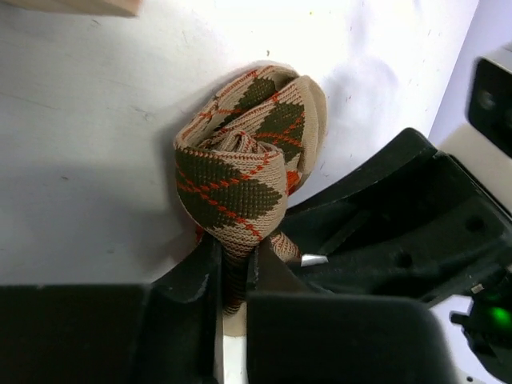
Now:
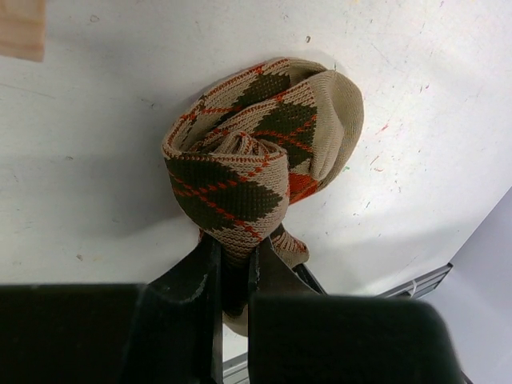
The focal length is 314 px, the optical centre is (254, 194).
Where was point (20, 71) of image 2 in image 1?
[17, 77]
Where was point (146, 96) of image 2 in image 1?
[140, 106]
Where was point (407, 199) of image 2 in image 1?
hidden
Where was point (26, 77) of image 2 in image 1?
[23, 83]
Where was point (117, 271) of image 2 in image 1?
hidden
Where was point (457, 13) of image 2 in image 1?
[362, 36]
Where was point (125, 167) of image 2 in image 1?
[120, 185]
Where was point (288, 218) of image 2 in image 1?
hidden
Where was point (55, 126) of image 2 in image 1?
[51, 140]
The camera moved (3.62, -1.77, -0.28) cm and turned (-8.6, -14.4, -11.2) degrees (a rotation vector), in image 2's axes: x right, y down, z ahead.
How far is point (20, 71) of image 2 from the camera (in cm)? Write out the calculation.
Same point in image 1: (17, 77)
Lens distortion: small
Without the rotation = (17, 77) rotated by (8.6, 14.4, 11.2) degrees = (139, 5)
Disparity in x = 139 − 20 = 119 px
Pixels from centre = 139 − 254 = -115 px
Depth = (focal length × move right − pixels from centre × move ahead) / disparity = (314 × 3.62 − (-115) × (-0.28)) / 119 = (1136.68 − 32.2) / 119 = 1104.48 / 119 = 9.3 cm
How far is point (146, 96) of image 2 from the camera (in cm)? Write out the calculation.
Same point in image 1: (140, 106)
Lens distortion: small
Without the rotation = (140, 106) rotated by (8.6, 14.4, 11.2) degrees = (243, 45)
Disparity in x = 243 − 146 = 97 px
Pixels from centre = 243 − 254 = -11 px
Depth = (focal length × move right − pixels from centre × move ahead) / disparity = (314 × 3.62 − (-11) × (-0.28)) / 97 = (1136.68 − 3.08) / 97 = 1133.6 / 97 = 11.7 cm
